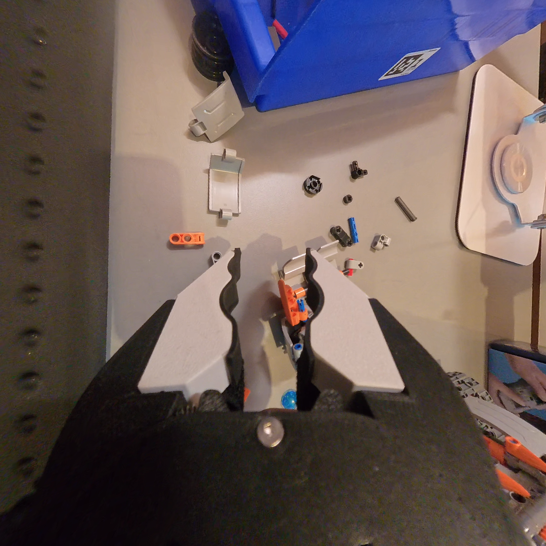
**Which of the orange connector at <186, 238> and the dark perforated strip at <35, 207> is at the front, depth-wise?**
the dark perforated strip

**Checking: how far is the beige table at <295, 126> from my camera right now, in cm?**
approx. 19.6 centimeters

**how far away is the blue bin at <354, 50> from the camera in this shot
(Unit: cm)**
approx. 14.4 centimeters

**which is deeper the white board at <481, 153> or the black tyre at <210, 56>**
the white board

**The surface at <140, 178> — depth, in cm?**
approx. 15.6 centimeters

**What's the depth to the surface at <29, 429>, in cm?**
approx. 12.0 centimeters

